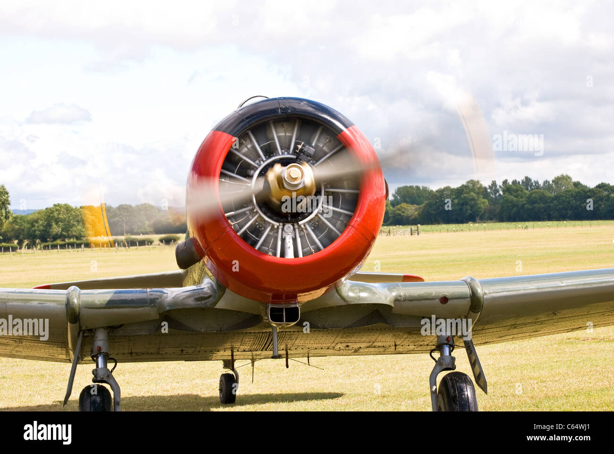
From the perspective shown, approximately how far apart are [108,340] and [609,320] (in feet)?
18.6

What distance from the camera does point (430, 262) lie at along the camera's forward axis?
37031 mm

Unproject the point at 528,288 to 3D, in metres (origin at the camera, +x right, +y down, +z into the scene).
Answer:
(2.25, 0.63, 6.52)

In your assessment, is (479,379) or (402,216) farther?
(402,216)

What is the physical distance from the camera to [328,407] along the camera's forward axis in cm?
778

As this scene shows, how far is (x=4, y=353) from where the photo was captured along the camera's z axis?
24.1 feet

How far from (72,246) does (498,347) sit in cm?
5776

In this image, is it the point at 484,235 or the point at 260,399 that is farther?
the point at 484,235

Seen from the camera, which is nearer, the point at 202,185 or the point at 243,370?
the point at 202,185

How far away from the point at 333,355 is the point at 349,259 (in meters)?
2.53

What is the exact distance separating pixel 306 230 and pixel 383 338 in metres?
2.34

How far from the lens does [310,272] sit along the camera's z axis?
16.9 feet

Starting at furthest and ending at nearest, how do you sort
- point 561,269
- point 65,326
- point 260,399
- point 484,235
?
point 484,235
point 561,269
point 260,399
point 65,326

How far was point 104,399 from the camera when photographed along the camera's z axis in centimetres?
617

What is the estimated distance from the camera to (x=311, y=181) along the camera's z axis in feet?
16.2

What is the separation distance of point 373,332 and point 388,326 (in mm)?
290

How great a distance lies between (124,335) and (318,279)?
88.3 inches

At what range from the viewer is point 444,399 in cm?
630

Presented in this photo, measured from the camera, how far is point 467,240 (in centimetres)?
6166

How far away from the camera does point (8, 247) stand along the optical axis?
224 feet

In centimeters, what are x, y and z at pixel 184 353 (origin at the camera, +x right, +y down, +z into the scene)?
(-133, 137, 695)

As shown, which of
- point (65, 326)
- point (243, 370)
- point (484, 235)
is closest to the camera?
point (65, 326)

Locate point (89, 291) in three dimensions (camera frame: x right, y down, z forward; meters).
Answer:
(-2.02, 0.60, 5.97)
